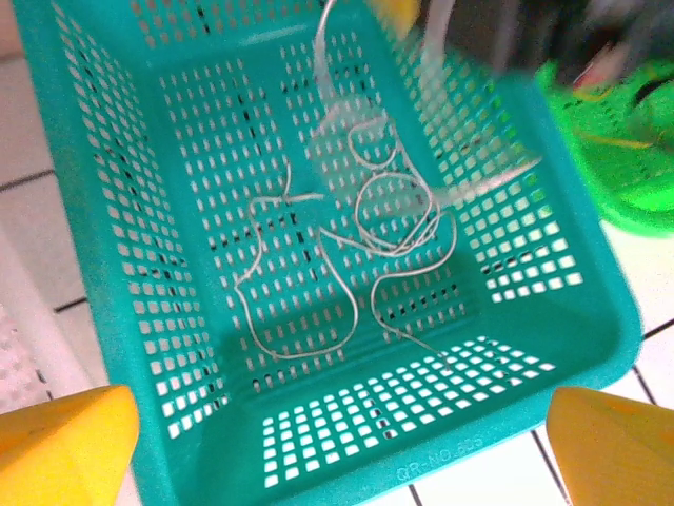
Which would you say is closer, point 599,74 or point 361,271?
point 599,74

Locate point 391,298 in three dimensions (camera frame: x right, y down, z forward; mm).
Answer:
(42, 32, 311)

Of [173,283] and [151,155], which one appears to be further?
[151,155]

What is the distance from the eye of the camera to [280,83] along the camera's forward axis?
0.334 meters

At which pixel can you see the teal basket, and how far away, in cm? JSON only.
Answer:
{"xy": [116, 253], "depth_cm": 20.6}

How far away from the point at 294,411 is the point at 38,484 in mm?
216

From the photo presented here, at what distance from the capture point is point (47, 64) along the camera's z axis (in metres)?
0.210

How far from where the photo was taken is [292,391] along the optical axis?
0.953 ft

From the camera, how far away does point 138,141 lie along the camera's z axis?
0.912 ft

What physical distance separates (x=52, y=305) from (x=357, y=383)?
21.8 cm

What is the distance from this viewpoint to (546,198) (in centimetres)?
24.4

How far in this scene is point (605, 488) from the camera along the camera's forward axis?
7.7 centimetres

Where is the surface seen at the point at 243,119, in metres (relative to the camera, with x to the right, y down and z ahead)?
(-0.071, -0.106, 0.324)

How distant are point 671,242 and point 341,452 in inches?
13.18

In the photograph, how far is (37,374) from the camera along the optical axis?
0.268 meters

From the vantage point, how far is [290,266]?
0.307 m

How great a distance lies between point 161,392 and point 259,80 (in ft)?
0.804

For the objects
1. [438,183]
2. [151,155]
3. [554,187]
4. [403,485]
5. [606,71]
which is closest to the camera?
[606,71]
